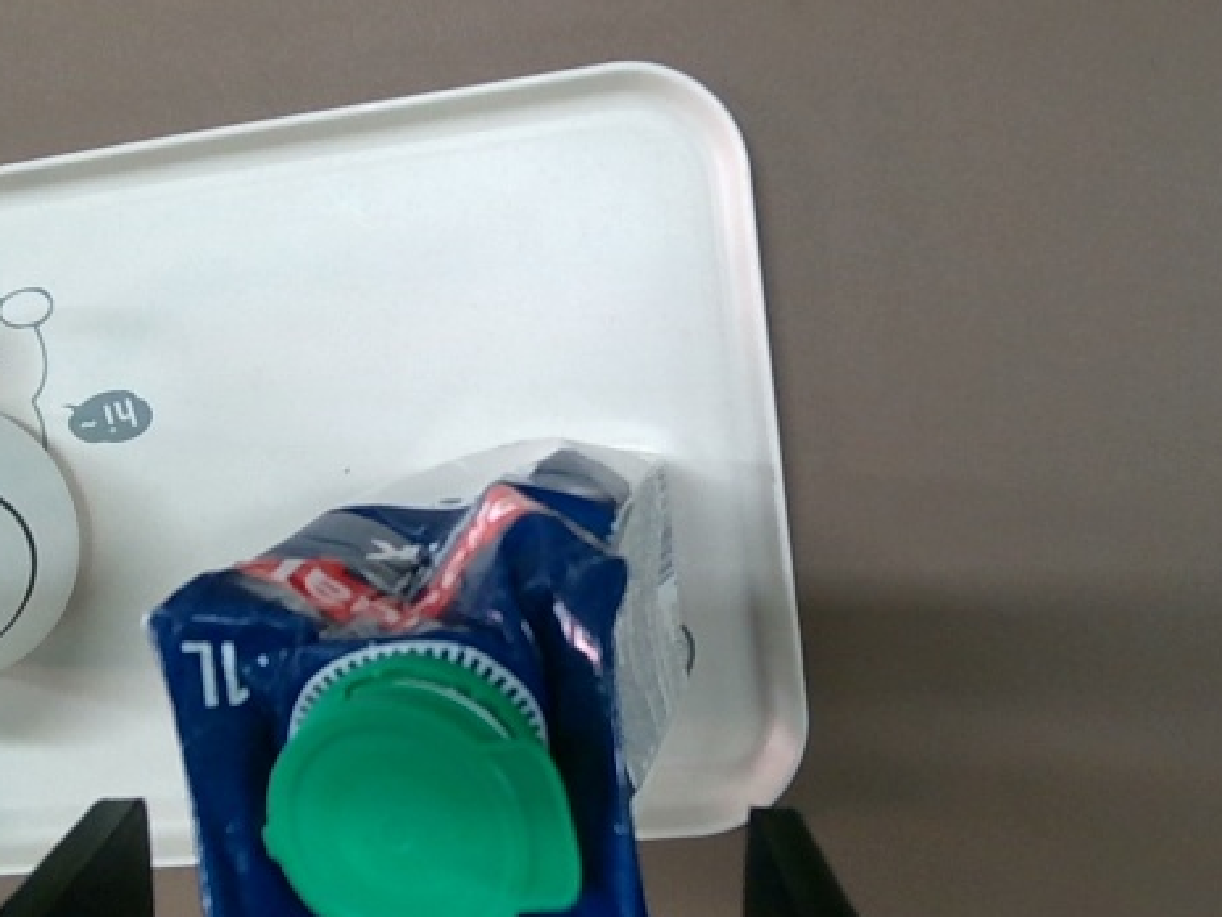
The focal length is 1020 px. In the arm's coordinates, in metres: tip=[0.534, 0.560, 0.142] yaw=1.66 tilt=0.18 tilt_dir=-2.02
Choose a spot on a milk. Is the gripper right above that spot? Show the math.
Milk: pixel (427, 805)
Where the gripper would land: (458, 833)
Offset right in the image: about 0.009 m (measured in the arm's xy plane; from this camera angle, the point appears left of the landing spot)
Offset up in the image: about 0.025 m
Image right, in the arm's axes = (cos(yaw), sin(yaw)) = (cos(1.66), sin(1.66)) = (-0.089, 0.996)
Image up, in the arm's axes = (-sin(yaw), cos(yaw)) = (-0.996, -0.089)
Move = offset right * image right + offset up * image up = 0.009 * (-0.089, 0.996) + 0.025 * (-0.996, -0.089) = (-0.026, 0.007) m
Target = tip + move = (0.534, 0.560) + (-0.026, 0.007) = (0.508, 0.567) m
Distance to move = sqrt((-0.026)^2 + 0.007^2) = 0.027 m
Lined up (within 0.02 m)? 0.027 >= 0.02, so no
